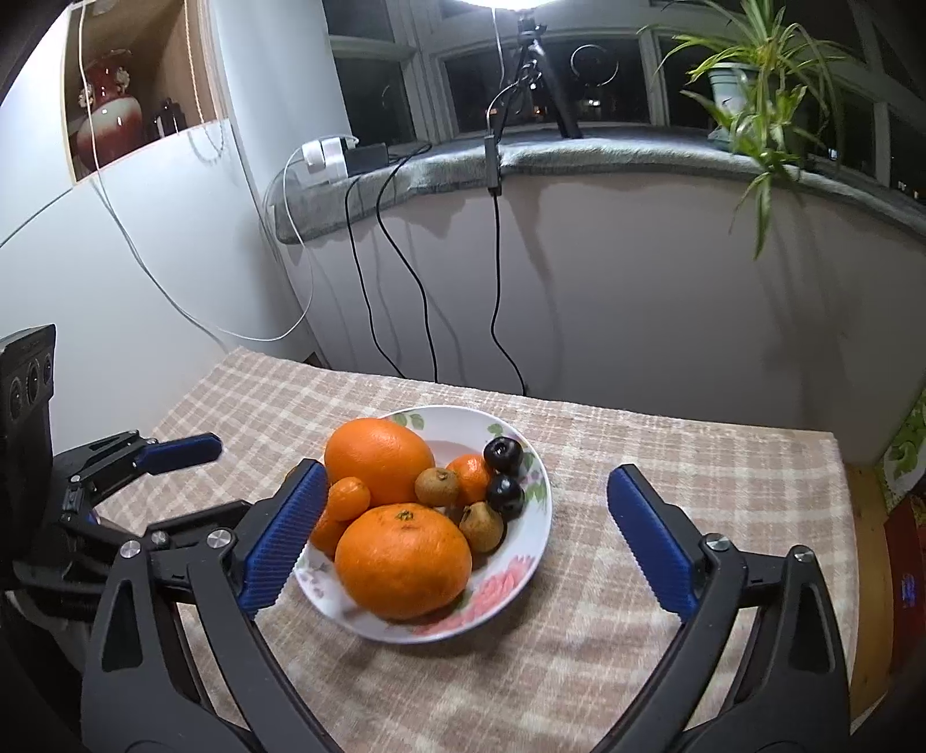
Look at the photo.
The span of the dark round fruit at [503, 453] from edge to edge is 2.4 centimetres.
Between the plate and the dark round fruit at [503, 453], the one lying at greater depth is the plate.
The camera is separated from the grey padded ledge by 36.9 centimetres.
